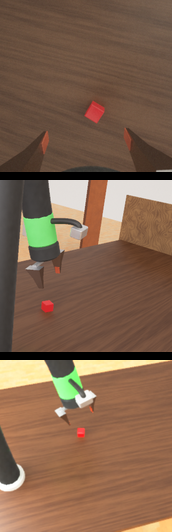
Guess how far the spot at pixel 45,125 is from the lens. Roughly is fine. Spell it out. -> Twenty-five centimetres.
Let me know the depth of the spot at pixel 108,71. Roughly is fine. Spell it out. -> Twenty-two centimetres.
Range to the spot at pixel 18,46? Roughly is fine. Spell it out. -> Twenty-four centimetres.
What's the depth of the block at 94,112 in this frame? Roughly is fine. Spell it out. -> Twenty-one centimetres.
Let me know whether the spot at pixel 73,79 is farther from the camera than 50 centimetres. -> Nope.
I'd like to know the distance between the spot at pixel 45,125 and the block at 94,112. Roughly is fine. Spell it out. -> Eleven centimetres.
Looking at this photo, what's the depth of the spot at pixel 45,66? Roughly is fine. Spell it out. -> Twenty-four centimetres.
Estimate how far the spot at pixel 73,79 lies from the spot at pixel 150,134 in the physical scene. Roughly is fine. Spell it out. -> Sixteen centimetres.
